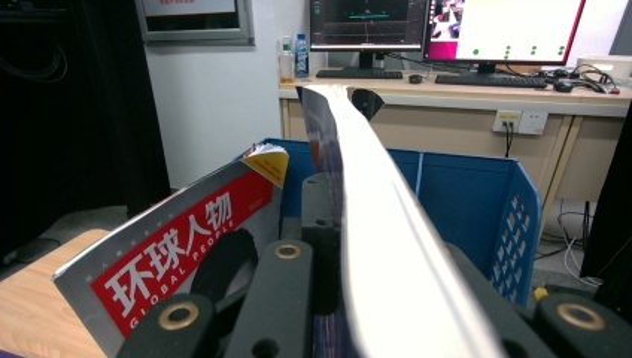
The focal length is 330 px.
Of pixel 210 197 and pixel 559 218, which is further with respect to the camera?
pixel 559 218

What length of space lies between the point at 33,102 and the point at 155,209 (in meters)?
1.598

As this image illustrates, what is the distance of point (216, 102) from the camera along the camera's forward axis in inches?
64.75

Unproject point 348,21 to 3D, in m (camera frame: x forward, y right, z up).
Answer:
(1.671, 0.172, 0.814)

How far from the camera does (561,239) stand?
161.6 centimetres

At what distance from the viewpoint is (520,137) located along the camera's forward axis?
4.220 feet

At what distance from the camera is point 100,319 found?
0.594ft

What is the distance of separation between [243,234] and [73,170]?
5.623 feet

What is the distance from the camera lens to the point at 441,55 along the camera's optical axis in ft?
5.255

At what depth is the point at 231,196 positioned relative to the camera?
11.35 inches

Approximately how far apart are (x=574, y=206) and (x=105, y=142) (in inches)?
102.01

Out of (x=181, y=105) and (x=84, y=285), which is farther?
(x=181, y=105)

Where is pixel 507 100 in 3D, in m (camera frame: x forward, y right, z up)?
(1.236, 0.740, 0.300)

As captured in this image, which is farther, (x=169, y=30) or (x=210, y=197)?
(x=169, y=30)

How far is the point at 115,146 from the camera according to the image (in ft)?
5.046

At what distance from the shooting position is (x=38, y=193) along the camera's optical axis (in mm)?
1496

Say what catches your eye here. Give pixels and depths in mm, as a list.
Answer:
- wooden desk [447,90]: 1333 mm

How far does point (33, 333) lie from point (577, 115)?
162.5 centimetres
